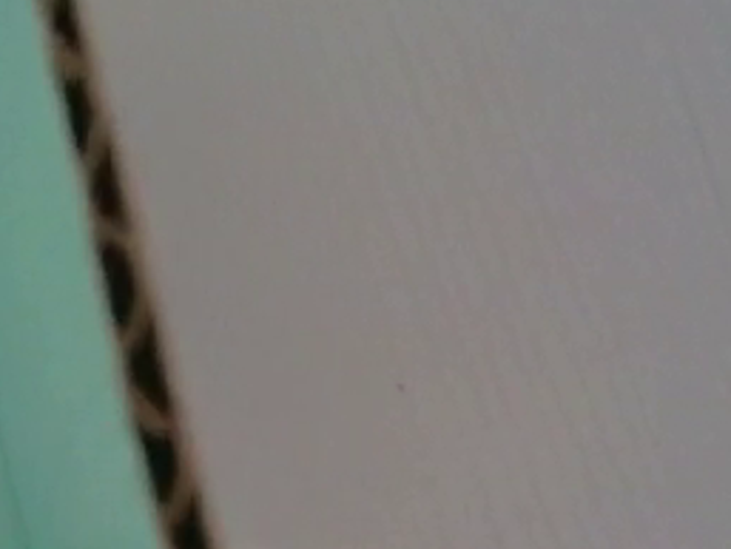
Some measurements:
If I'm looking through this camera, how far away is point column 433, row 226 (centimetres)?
Around 21.2 cm.
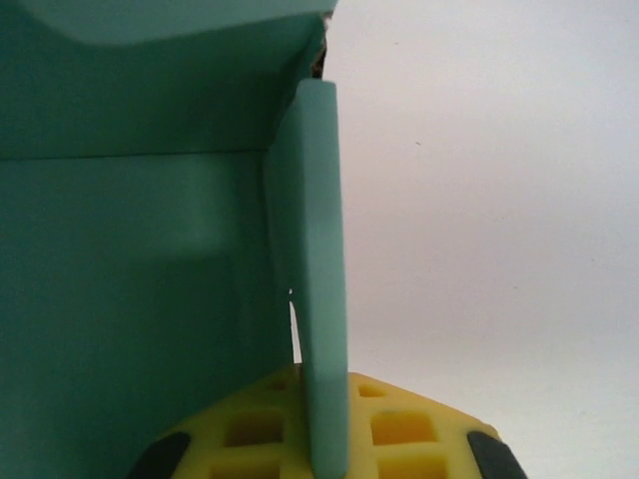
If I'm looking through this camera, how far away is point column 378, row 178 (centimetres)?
Around 22.7 cm.
